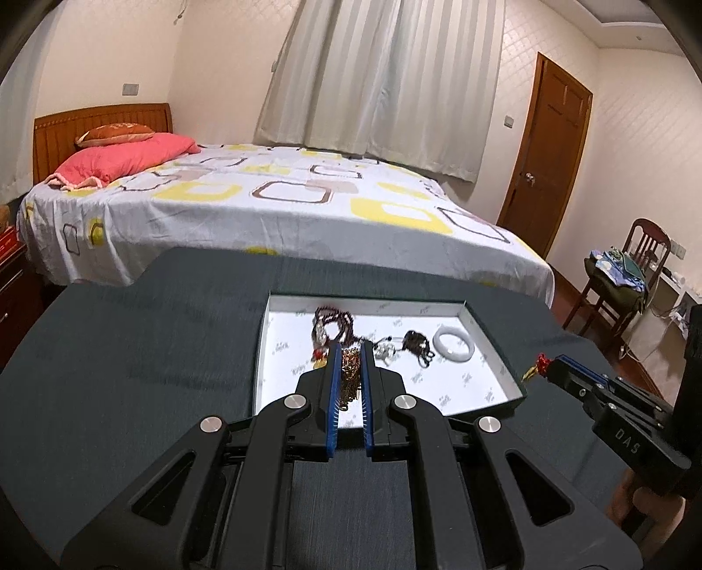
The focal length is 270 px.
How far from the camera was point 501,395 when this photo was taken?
31.4cm

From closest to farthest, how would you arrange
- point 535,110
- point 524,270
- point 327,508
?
1. point 327,508
2. point 524,270
3. point 535,110

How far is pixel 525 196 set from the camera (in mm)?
1956

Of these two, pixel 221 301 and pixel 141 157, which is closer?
pixel 221 301

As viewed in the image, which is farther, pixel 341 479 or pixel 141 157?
pixel 141 157

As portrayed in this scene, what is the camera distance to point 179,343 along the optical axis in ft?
0.970

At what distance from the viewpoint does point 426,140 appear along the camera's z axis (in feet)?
5.530

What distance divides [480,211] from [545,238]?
2.891ft

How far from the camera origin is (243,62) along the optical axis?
1376mm

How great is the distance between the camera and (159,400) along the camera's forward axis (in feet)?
0.729

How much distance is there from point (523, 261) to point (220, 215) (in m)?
0.794

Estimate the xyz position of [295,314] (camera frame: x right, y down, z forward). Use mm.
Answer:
(-83, 46, 392)

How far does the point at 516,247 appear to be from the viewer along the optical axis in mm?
706

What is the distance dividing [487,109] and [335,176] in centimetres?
151.6

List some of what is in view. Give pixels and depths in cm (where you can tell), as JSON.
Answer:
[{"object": "gold chain", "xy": [350, 377]}, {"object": "shallow white-lined tray", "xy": [492, 377], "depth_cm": 34.2}, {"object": "red ornament", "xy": [543, 363], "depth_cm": 16.6}, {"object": "bed", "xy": [263, 197], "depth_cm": 65.5}, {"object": "white bangle", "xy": [454, 344]}, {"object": "dark grey table", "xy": [132, 351], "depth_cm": 25.9}]

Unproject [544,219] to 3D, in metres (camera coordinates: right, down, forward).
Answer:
(1.874, -0.624, 2.084)

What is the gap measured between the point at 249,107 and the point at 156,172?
3.698ft

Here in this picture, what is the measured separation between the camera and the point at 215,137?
1666 millimetres
